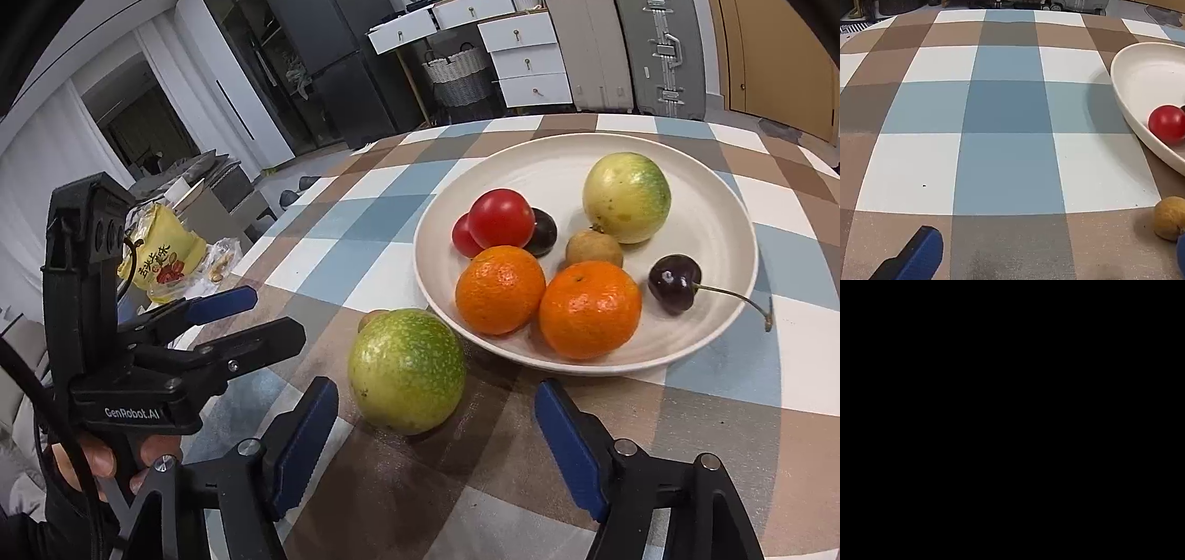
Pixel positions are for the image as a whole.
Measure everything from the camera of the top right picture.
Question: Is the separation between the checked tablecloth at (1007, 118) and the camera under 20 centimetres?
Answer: no

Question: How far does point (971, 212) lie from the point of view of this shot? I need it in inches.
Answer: ~7.3 inches

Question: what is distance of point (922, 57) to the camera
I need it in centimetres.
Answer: ~32.3 centimetres

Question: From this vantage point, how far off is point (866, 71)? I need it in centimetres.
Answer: ~30.5 centimetres

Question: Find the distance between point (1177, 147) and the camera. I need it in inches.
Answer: ~8.8 inches

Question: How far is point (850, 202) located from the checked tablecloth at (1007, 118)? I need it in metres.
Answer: ~0.153 metres

